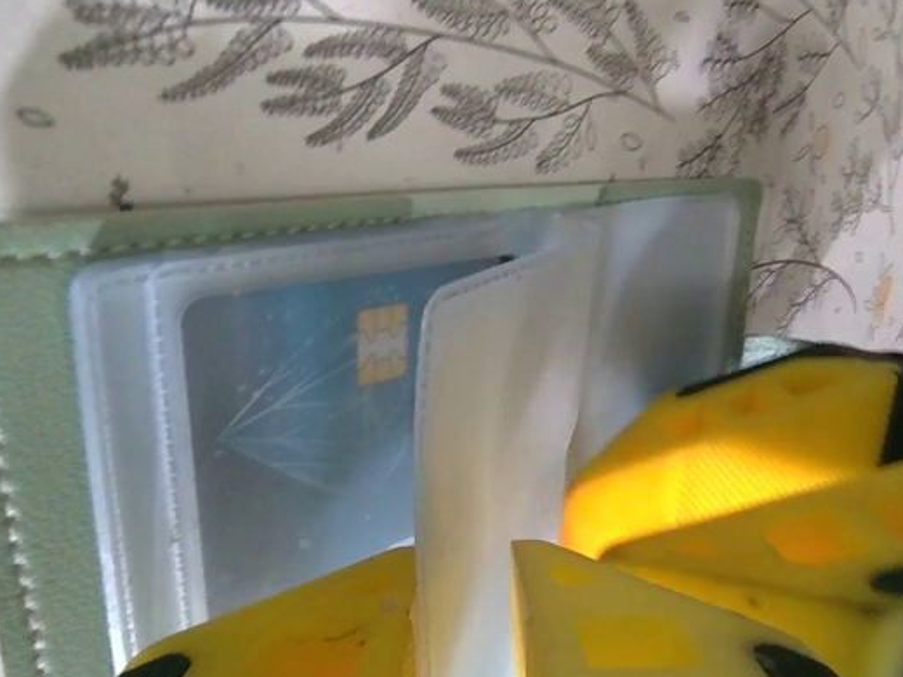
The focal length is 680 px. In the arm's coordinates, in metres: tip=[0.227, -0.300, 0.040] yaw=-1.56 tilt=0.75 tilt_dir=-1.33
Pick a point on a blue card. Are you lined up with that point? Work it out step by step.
Blue card: at (296, 415)
Going straight down, the gripper lands at: (379, 512)
Offset right in the image ≈ -0.013 m
Offset up in the image ≈ 0.021 m
Image right, in the arm's axes = (cos(yaw), sin(yaw)) = (cos(-1.56), sin(-1.56)) = (0.011, -1.000)
Image up, in the arm's axes = (-sin(yaw), cos(yaw)) = (1.000, 0.011)
Move = offset right * image right + offset up * image up = -0.013 * (0.011, -1.000) + 0.021 * (1.000, 0.011) = (0.021, 0.013) m
Goal = tip + move = (0.227, -0.300) + (0.021, 0.013) = (0.248, -0.287) m
Distance to move = sqrt(0.021^2 + 0.013^2) = 0.025 m
Lined up (within 0.02 m)? 0.025 >= 0.02, so no
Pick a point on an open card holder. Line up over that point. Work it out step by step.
Open card holder: at (2, 433)
Going straight down, the gripper lands at: (379, 512)
Offset right in the image ≈ -0.047 m
Offset up in the image ≈ 0.029 m
Image right, in the arm's axes = (cos(yaw), sin(yaw)) = (cos(-1.56), sin(-1.56)) = (0.011, -1.000)
Image up, in the arm's axes = (-sin(yaw), cos(yaw)) = (1.000, 0.011)
Move = offset right * image right + offset up * image up = -0.047 * (0.011, -1.000) + 0.029 * (1.000, 0.011) = (0.028, 0.047) m
Goal = tip + move = (0.227, -0.300) + (0.028, 0.047) = (0.255, -0.253) m
Distance to move = sqrt(0.028^2 + 0.047^2) = 0.055 m
Lined up before moving (within 0.02 m)? 0.055 >= 0.02, so no
